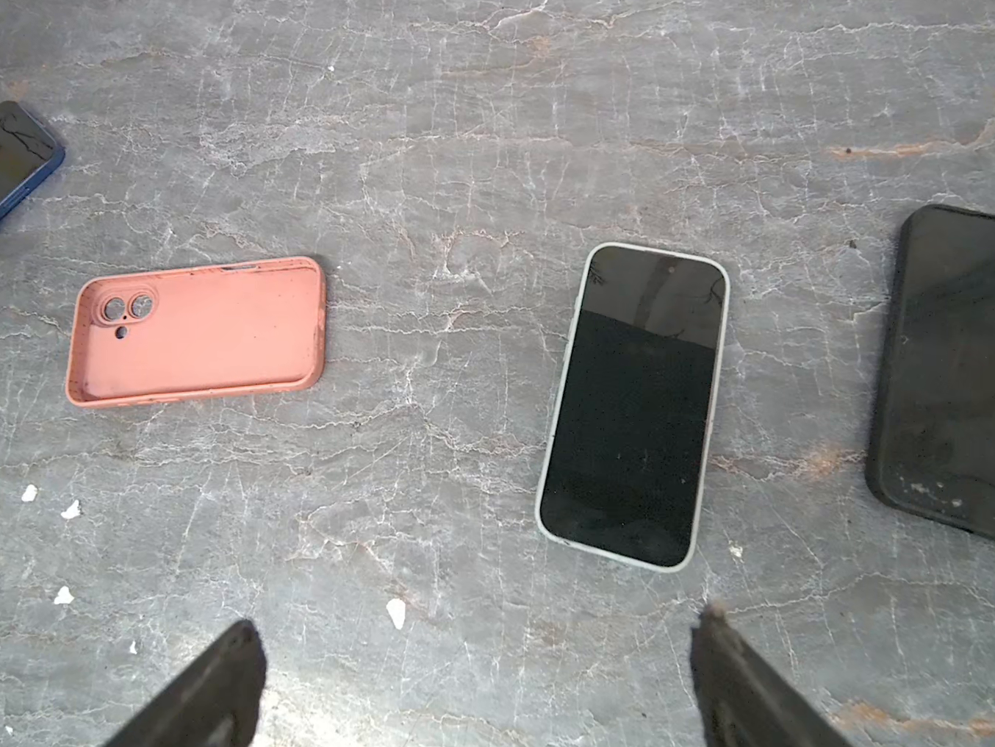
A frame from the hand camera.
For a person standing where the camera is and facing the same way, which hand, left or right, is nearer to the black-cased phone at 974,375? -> Right.
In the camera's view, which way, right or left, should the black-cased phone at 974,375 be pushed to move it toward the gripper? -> Left.
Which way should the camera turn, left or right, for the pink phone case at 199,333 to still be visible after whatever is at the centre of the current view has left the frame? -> Left.
